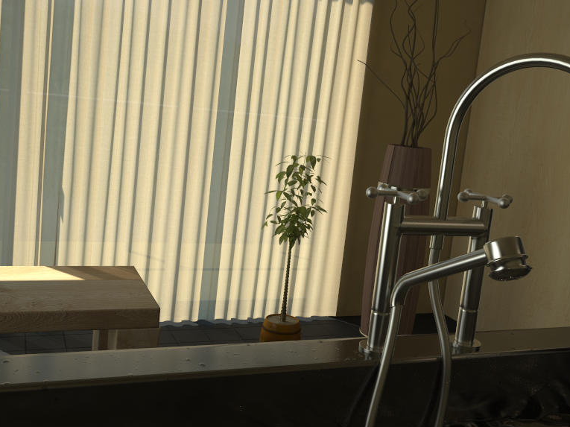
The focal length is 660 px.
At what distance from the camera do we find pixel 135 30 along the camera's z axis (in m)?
2.82

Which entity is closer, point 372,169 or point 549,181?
point 549,181

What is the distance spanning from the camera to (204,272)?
125 inches

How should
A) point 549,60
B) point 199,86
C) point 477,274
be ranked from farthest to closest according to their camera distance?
point 199,86, point 477,274, point 549,60

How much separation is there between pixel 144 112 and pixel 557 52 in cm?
191

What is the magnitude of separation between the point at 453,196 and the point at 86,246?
1979mm

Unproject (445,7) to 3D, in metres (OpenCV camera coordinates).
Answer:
(0.84, -1.08, 3.42)

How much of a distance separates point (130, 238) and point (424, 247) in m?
1.31

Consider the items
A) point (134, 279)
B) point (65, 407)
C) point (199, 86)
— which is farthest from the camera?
point (199, 86)

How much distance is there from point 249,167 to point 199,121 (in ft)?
1.10

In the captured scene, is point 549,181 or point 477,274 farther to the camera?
point 549,181

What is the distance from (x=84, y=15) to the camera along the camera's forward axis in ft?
8.96

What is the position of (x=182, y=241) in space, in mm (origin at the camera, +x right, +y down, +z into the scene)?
(-477, 131, 3080)

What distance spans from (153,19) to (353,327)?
1779mm

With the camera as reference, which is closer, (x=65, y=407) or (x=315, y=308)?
(x=65, y=407)

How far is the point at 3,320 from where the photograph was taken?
1980 mm

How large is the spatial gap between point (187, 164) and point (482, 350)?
7.08 ft

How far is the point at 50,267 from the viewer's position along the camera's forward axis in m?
2.48

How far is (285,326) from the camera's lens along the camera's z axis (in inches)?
102

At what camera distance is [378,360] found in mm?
965

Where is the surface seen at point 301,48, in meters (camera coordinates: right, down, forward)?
(0.08, -0.78, 3.11)

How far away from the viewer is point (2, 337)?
280 centimetres

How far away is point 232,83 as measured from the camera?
9.93 ft
